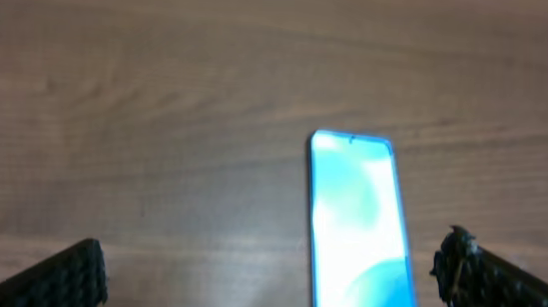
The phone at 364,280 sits 0.17 m from the gripper's fingertips.
